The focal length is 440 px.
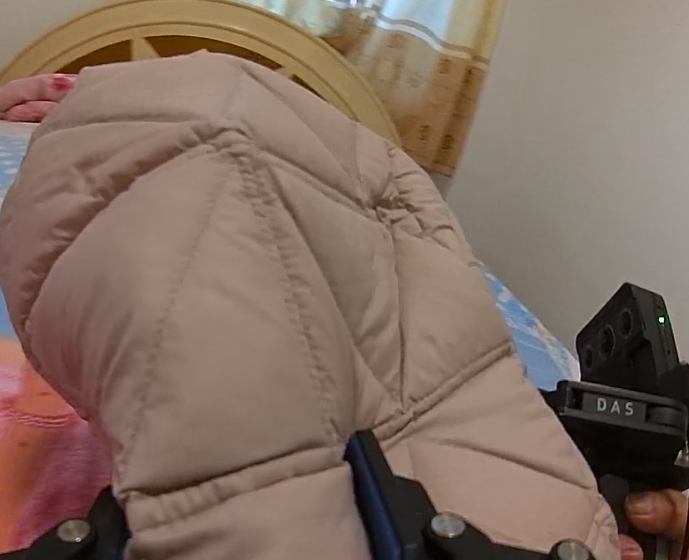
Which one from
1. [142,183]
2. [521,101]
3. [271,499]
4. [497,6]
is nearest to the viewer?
[271,499]

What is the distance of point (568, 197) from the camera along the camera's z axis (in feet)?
6.093

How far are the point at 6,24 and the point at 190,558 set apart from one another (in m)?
2.029

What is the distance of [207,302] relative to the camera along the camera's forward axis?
0.270 feet

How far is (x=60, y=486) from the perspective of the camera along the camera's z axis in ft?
0.577

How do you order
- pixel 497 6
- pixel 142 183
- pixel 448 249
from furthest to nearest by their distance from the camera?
pixel 497 6 > pixel 448 249 > pixel 142 183

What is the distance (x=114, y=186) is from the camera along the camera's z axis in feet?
0.305

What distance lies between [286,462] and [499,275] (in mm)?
2327

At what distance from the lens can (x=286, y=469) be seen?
0.077 m

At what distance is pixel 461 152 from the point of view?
2.088 meters

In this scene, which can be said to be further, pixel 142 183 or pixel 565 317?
pixel 565 317

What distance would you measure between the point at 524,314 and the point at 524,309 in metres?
0.037

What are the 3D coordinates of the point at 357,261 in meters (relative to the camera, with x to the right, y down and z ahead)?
(0.004, -0.005, 0.123)

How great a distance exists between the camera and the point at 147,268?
0.266 feet

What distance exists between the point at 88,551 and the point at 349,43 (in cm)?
197.8

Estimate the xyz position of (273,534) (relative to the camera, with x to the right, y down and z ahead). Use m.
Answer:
(-0.011, 0.045, 0.067)

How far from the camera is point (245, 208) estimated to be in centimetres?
9.7

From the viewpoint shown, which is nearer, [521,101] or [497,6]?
[497,6]

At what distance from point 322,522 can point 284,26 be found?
185.9cm

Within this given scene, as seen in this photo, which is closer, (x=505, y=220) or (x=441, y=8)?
(x=441, y=8)

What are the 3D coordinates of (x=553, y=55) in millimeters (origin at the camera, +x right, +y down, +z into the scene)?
(1142, -1187, 1908)

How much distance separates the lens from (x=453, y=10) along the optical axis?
1725 millimetres

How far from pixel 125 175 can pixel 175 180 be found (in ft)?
0.044
